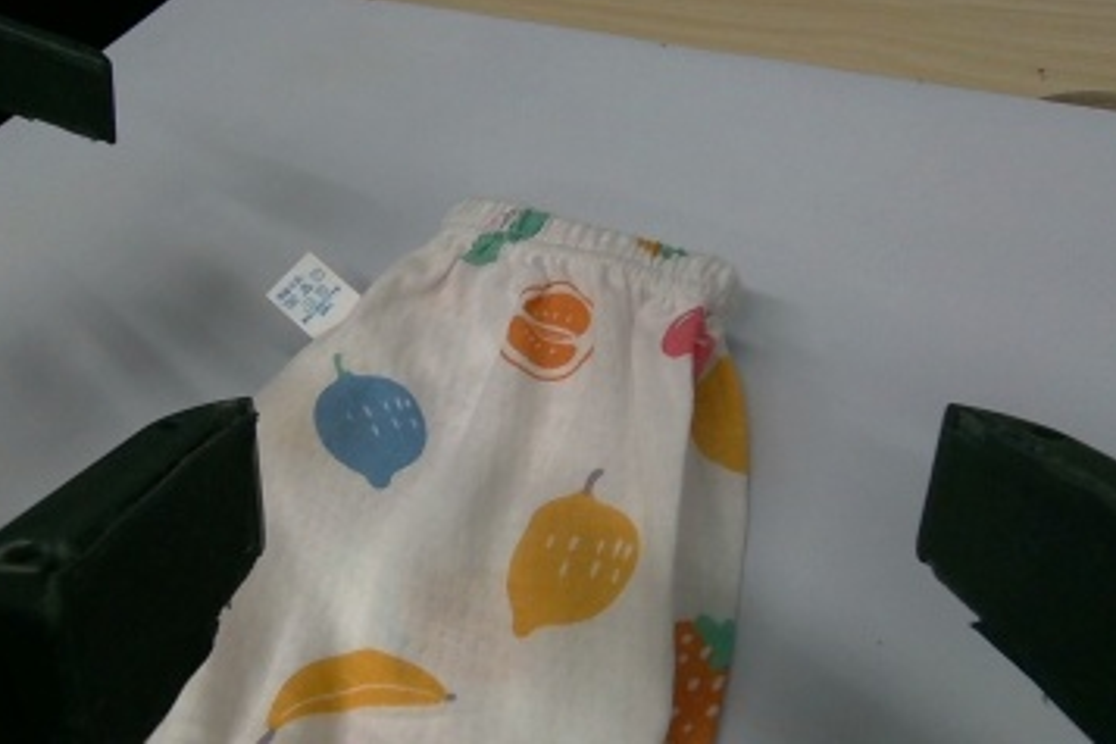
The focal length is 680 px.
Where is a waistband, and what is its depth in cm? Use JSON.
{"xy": [501, 223], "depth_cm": 19.7}
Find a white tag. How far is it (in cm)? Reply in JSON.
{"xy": [314, 295], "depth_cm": 22.7}
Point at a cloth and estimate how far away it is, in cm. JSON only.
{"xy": [486, 598], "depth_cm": 16.4}
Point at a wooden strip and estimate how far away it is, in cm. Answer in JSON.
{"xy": [1089, 48], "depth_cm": 24.3}
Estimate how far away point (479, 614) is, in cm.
16.3
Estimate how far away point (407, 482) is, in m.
0.182
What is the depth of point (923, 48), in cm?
26.9
